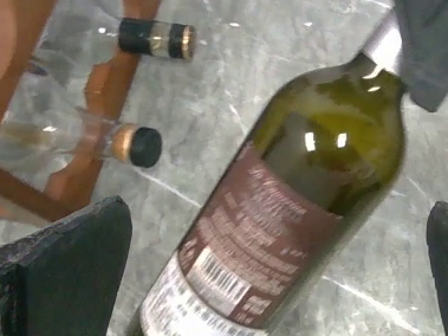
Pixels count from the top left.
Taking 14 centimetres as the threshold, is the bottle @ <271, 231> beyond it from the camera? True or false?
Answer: True.
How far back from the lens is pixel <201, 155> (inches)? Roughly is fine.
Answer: Around 16 inches.
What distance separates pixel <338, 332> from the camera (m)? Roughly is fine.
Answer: Estimated at 0.33 metres.
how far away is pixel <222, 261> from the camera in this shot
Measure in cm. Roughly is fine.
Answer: It's about 24 centimetres away.
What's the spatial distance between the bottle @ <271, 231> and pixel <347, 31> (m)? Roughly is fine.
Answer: The distance is about 0.26 metres.
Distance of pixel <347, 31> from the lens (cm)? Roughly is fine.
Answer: Looks like 42 centimetres.
